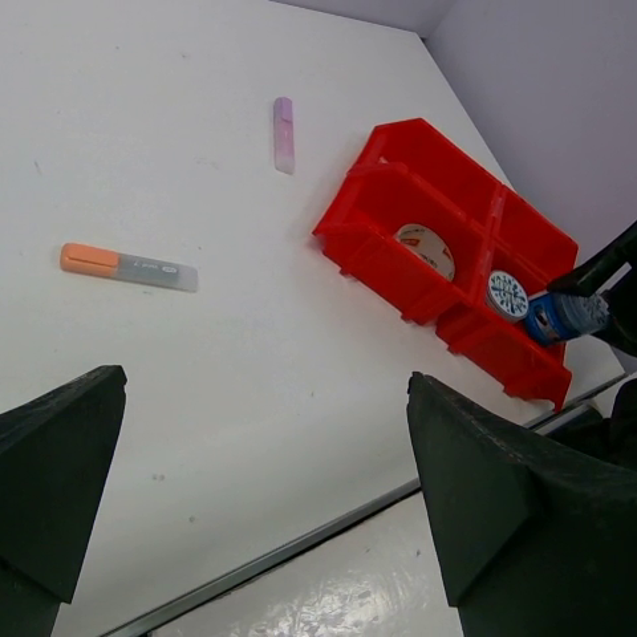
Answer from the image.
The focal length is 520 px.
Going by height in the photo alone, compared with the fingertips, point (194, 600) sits lower.
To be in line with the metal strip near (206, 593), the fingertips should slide 50 mm to the left.
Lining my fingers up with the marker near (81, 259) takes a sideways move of 163 mm to the left.
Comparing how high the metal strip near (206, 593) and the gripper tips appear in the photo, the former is lower.
